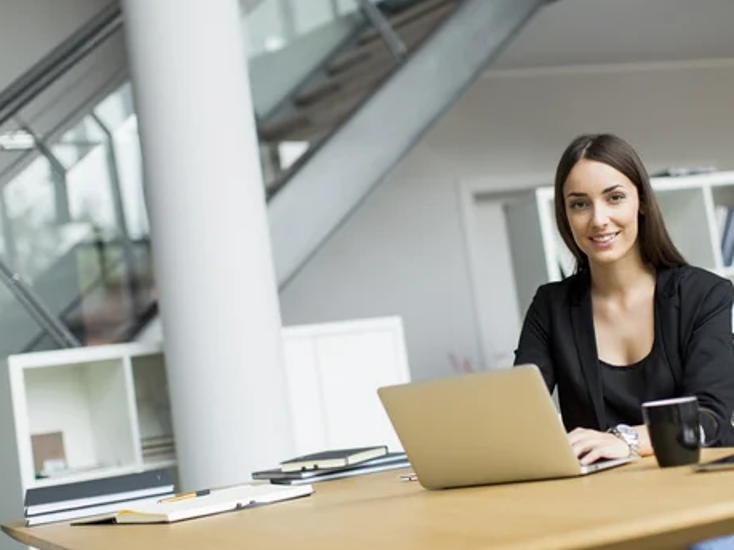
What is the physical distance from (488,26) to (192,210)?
2.02 metres

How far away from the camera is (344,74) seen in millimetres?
5599

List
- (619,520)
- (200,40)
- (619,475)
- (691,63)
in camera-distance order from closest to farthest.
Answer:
(619,520) < (619,475) < (200,40) < (691,63)

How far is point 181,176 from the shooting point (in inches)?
168

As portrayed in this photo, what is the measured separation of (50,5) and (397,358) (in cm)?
315

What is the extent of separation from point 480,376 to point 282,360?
98.5 inches

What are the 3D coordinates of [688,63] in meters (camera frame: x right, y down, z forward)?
(2.10, -1.39, 8.69)

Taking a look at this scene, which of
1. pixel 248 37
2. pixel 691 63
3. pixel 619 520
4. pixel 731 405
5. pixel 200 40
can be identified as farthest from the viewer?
pixel 691 63

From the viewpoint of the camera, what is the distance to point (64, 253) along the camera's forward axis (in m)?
4.94

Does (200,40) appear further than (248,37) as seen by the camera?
No

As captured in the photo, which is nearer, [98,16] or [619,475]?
[619,475]

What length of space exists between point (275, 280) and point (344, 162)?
2.48 feet

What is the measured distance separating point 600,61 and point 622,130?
46 centimetres

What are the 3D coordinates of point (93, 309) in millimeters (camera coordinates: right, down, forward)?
(-998, 125, 4893)

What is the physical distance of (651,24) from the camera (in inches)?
299

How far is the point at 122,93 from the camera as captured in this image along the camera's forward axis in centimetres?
515

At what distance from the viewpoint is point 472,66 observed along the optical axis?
562 centimetres

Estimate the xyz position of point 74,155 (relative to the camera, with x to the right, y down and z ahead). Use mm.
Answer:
(-1098, -447, 5028)

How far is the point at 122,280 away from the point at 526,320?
2.60 m

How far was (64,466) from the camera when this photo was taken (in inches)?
186

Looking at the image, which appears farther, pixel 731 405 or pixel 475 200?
pixel 475 200

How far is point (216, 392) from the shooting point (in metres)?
4.21

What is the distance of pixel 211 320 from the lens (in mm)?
4224
